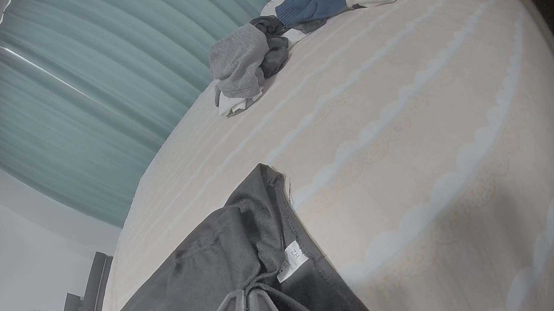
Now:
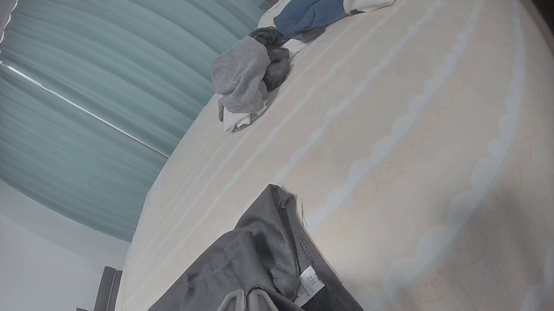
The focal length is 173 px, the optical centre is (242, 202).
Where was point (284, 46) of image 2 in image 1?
[284, 35]
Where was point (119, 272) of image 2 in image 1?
[110, 258]
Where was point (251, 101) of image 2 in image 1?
[247, 86]
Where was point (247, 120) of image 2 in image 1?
[242, 105]
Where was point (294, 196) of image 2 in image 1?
[282, 175]
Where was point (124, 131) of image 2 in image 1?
[120, 115]
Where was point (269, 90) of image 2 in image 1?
[266, 77]
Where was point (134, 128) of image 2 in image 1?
[129, 112]
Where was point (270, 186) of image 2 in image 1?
[259, 165]
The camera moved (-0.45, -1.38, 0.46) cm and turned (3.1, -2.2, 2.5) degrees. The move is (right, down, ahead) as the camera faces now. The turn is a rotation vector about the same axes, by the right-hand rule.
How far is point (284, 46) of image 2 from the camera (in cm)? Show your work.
In image 1: (284, 35)
Lens distortion: too large to triangulate
Depth by eye ≈ 33.4 cm
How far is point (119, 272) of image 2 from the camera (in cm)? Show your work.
In image 1: (110, 258)
Lens distortion: too large to triangulate
Depth by eye ≈ 195.3 cm
